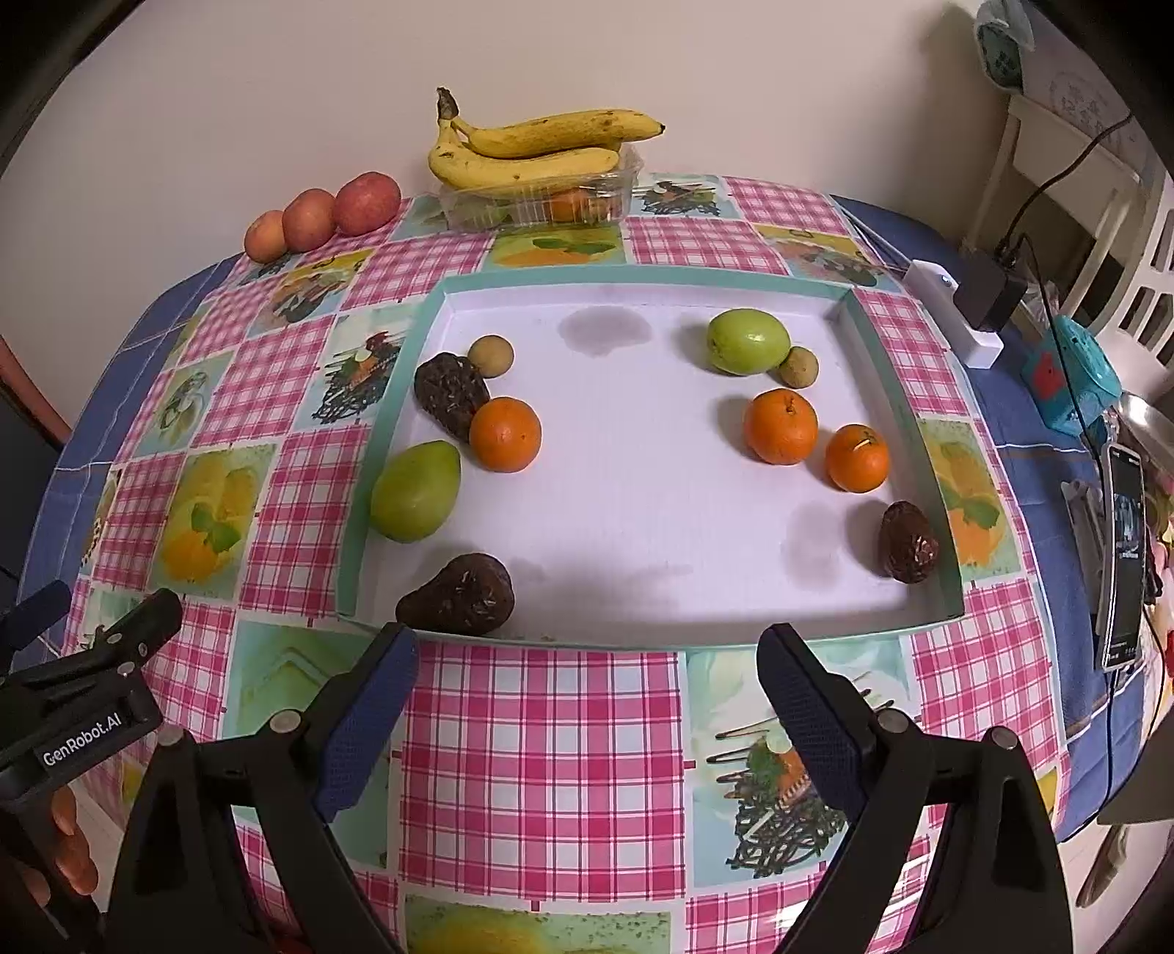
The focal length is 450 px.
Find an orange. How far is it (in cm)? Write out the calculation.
Position in the image: (505, 433)
Edge pixels: (505, 397), (505, 472)
Span in the image = 472 - 397 = 75 px
True span ~ 3.6 cm
Depth = focal length * true span / span in the image = 450 * 3.6 / 75 = 21.6 cm
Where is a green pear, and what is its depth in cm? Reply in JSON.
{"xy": [416, 491], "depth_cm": 18.8}
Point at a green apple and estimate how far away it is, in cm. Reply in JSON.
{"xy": [748, 341], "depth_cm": 22.2}
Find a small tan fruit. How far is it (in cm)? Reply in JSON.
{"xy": [799, 366], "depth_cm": 22.7}
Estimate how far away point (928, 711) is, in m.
0.16
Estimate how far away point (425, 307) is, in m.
0.26
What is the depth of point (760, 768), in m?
0.16
